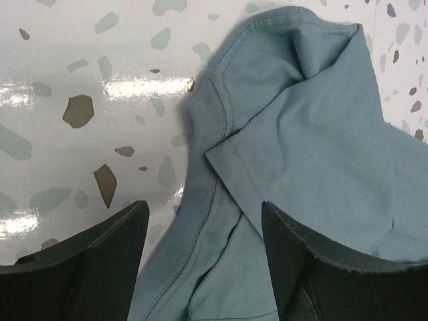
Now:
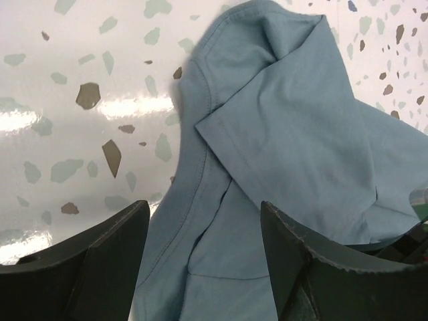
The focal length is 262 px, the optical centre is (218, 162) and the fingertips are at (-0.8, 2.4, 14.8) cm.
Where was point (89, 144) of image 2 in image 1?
[77, 169]
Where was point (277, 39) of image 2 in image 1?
[308, 55]
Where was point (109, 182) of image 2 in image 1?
[101, 214]
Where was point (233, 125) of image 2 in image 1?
[249, 153]
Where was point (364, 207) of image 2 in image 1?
[378, 235]
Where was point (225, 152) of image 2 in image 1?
[237, 184]
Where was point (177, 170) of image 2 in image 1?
[182, 200]
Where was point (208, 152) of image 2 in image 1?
[219, 183]
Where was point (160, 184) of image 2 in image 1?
[162, 214]
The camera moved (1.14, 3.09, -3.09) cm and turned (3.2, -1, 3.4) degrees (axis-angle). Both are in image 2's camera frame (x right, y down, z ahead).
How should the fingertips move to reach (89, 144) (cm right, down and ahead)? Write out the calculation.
In image 1: (77, 169)
Lens distortion: small
Without the rotation = (77, 169) rotated by (-3.2, 1, -3.4) degrees = (83, 192)
Parallax in y = 192 - 144 = 48 px
Pixels from centre = 192 - 162 = 30 px
Depth = (focal length * move down - pixels from centre * move ahead) / parallax = (262 * 3.09 - 30 * (-3.09)) / 48 = (809.58 - (-92.7)) / 48 = 902.28 / 48 = 18.8 cm
Right of the camera = (x - centre x) * depth / focal length = (89 - 218) * 18.8 / 262 = -9.3 cm
Down from the camera = (y - centre y) * depth / focal length = (144 - 162) * 18.8 / 262 = -1.3 cm
From the fingertips = (right, down, depth) - fingertips = (-9.3, -1.3, 18.8) - (-0.8, 2.4, 14.8) = (-8.5, -3.7, 4.0) cm
Between the fingers? no
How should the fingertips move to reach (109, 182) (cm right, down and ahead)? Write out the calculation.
In image 1: (101, 214)
Lens distortion: small
Without the rotation = (101, 214) rotated by (-3.2, 1, -3.4) degrees = (109, 236)
Parallax in y = 236 - 182 = 54 px
Pixels from centre = 236 - 162 = 74 px
Depth = (focal length * move down - pixels from centre * move ahead) / parallax = (262 * 3.09 - 74 * (-3.09)) / 54 = (809.58 - (-228.66)) / 54 = 1038.24 / 54 = 19.2 cm
Right of the camera = (x - centre x) * depth / focal length = (109 - 218) * 19.2 / 262 = -8.0 cm
Down from the camera = (y - centre y) * depth / focal length = (182 - 162) * 19.2 / 262 = 1.5 cm
From the fingertips = (right, down, depth) - fingertips = (-8.0, 1.5, 19.2) - (-0.8, 2.4, 14.8) = (-7.2, -0.9, 4.4) cm
Between the fingers? no
